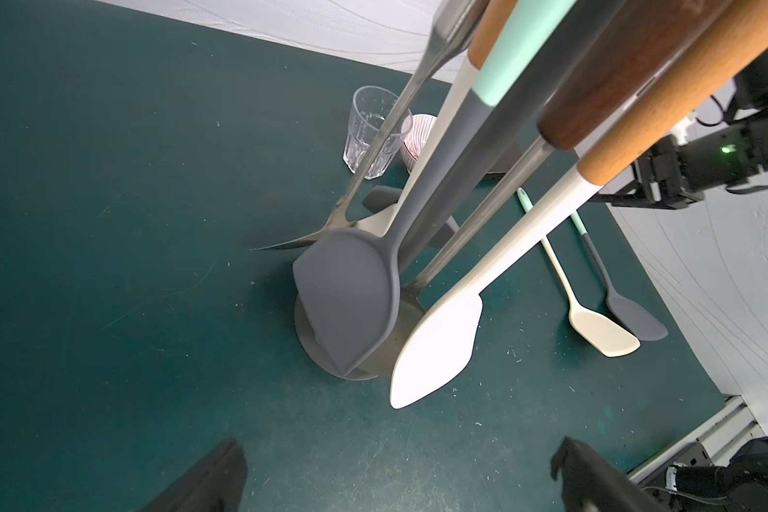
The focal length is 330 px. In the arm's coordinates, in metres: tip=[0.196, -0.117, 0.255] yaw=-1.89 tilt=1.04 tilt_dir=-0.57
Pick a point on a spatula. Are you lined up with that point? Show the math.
Spatula: at (758, 15)
Where the gripper would land if lowered straight down: (294, 469)
Gap right in the picture ≈ 0.060 m
Gap up in the picture ≈ 0.093 m
Picture right, in the arm's axes = (cos(yaw), sin(yaw)) = (cos(-1.89), sin(-1.89)) = (-0.314, -0.949)
Picture up, in the arm's axes = (-sin(yaw), cos(yaw)) = (0.949, -0.314)
Move = gap right × picture right + gap up × picture up = 0.060 × (-0.314, -0.949) + 0.093 × (0.949, -0.314) = (0.069, -0.086) m
Target = tip + move = (0.196, -0.117) + (0.069, -0.086) = (0.265, -0.203) m
Distance to move = √(0.069² + (-0.086)²) = 0.110 m
Lined up (within 0.02 m)? 0.110 ≥ 0.02, so no
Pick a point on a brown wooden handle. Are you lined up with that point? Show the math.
Brown wooden handle: at (658, 22)
Where the gripper would land if lowered straight down: (294, 469)
Gap right in the picture ≈ 0.034 m
Gap up in the picture ≈ 0.090 m
Picture right, in the arm's axes = (cos(yaw), sin(yaw)) = (cos(-1.89), sin(-1.89)) = (-0.314, -0.949)
Picture up, in the arm's axes = (-sin(yaw), cos(yaw)) = (0.949, -0.314)
Move = gap right × picture right + gap up × picture up = 0.034 × (-0.314, -0.949) + 0.090 × (0.949, -0.314) = (0.075, -0.061) m
Target = tip + move = (0.196, -0.117) + (0.075, -0.061) = (0.271, -0.178) m
Distance to move = √(0.075² + (-0.061)²) = 0.097 m
Lined up (within 0.02 m)? 0.097 ≥ 0.02, so no
